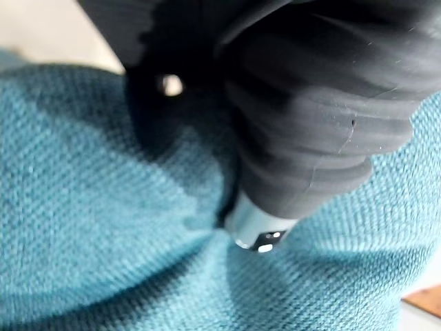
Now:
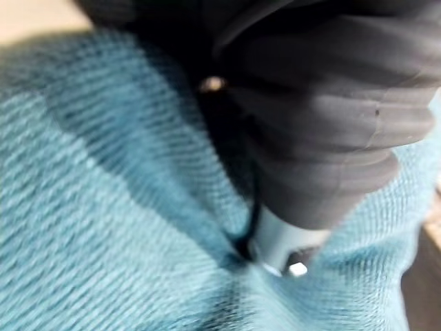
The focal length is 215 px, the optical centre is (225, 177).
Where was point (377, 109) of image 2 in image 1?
moved
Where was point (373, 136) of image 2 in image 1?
moved
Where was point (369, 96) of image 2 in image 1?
moved
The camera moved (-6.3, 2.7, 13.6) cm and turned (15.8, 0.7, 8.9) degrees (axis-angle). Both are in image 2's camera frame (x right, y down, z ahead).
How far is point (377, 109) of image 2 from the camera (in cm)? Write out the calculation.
Match in image 1: it moved, so can't triangulate
Estimated depth ≈ 6.9 cm
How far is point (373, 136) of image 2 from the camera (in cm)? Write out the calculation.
Match in image 1: it moved, so can't triangulate
Estimated depth ≈ 7.1 cm
